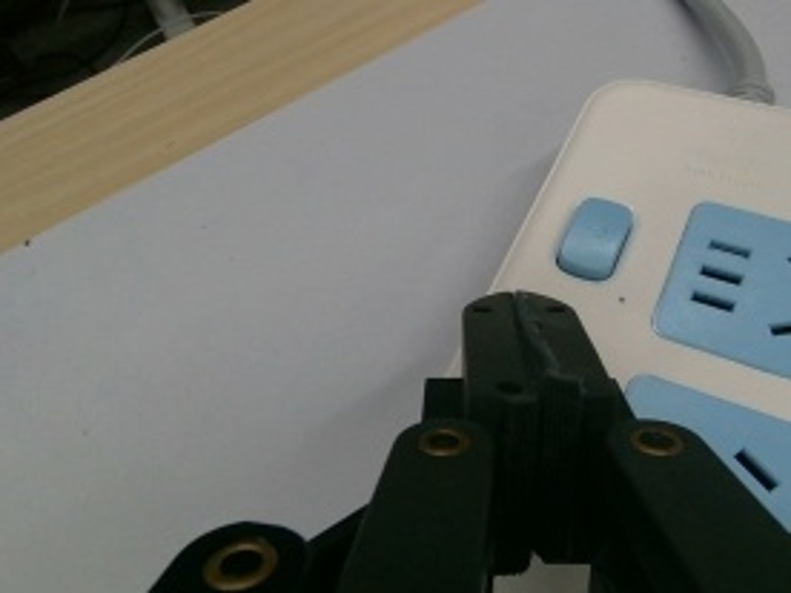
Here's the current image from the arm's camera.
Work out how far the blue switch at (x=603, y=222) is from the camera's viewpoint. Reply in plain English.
From where the picture was taken, the blue switch at (x=603, y=222) is about 127 millimeters away.
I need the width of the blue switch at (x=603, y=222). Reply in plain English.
The real-world width of the blue switch at (x=603, y=222) is close to 12 millimeters.
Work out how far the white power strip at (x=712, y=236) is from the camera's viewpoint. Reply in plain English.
The depth at the white power strip at (x=712, y=236) is 125 millimeters.
